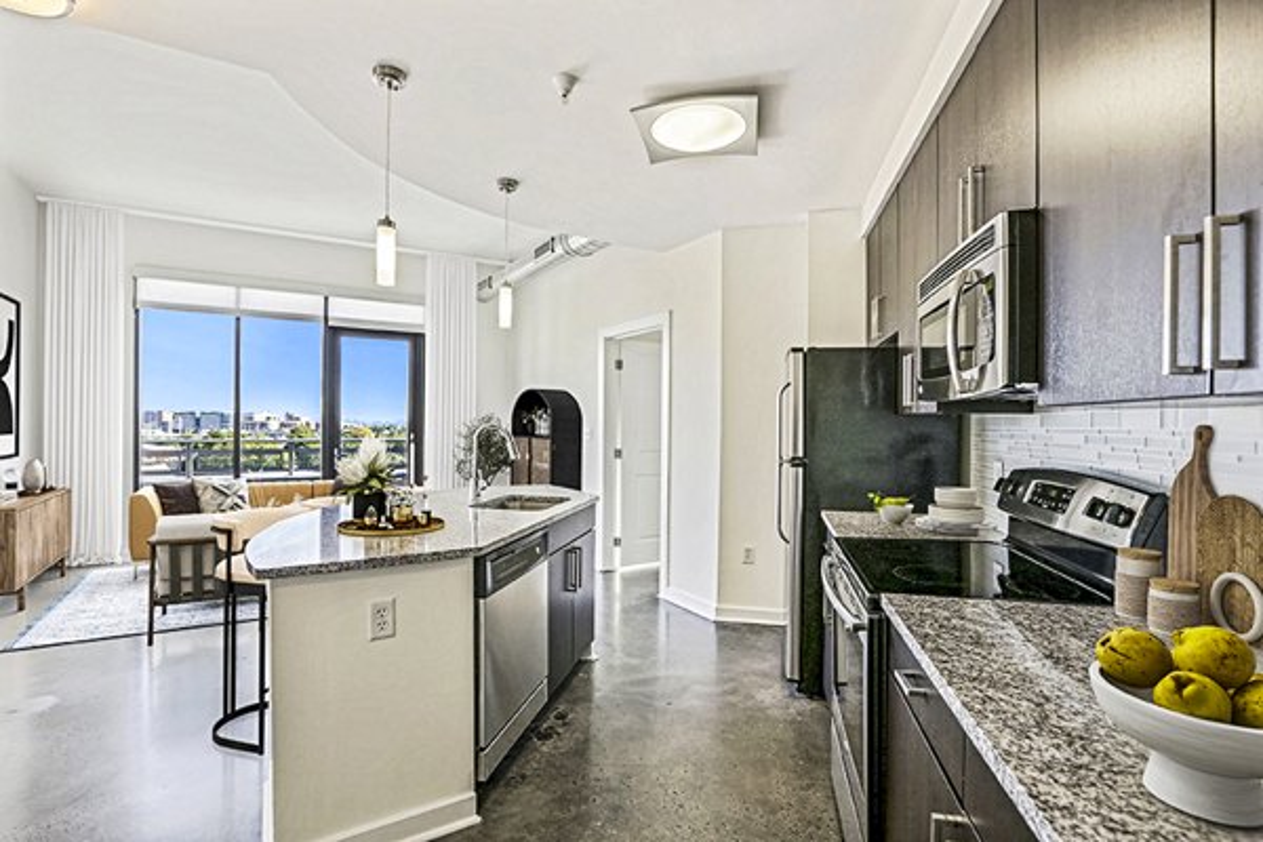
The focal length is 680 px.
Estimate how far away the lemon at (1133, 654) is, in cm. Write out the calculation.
Edge pixels: (1094, 658), (1172, 658)
True size: about 9.6 cm
Size in the image = 1172 - 1094 = 78 px
Distance = focal length * true size / size in the image = 680 * 9.6 / 78 = 83.7 cm
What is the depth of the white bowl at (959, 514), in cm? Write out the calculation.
Edge pixels: (927, 514), (984, 517)
True size: about 21.8 cm
Size in the image = sqrt((984 - 927)^2 + (517 - 514)^2) = 57 px
Distance = focal length * true size / size in the image = 680 * 21.8 / 57 = 260.1 cm
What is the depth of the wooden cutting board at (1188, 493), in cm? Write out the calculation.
Edge pixels: (1210, 424), (1172, 577)
True size: about 33.8 cm
Size in the image = sqrt((1210 - 1172)^2 + (577 - 424)^2) = 158 px
Distance = focal length * true size / size in the image = 680 * 33.8 / 158 = 145.5 cm
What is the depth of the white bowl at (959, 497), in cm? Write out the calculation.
Edge pixels: (934, 497), (978, 497)
True size: about 17.3 cm
Size in the image = 978 - 934 = 44 px
Distance = focal length * true size / size in the image = 680 * 17.3 / 44 = 267.4 cm
